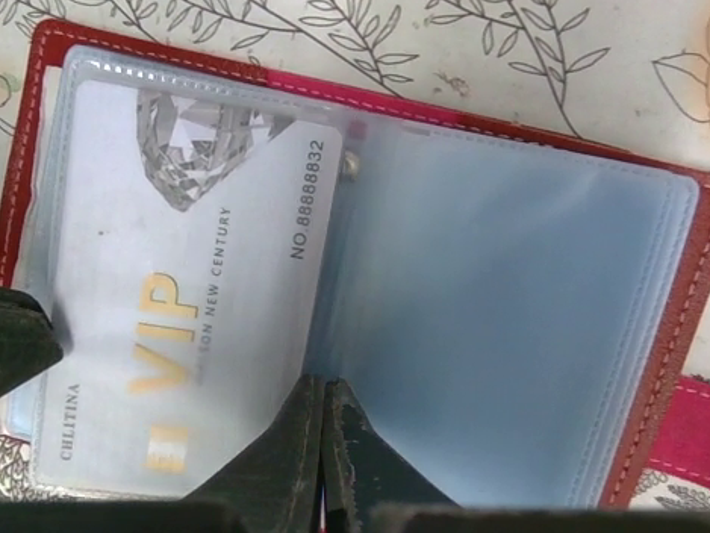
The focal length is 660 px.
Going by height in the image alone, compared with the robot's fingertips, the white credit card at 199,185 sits higher.
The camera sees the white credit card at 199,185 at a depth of 14.0 cm.
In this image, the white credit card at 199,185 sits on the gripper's left.
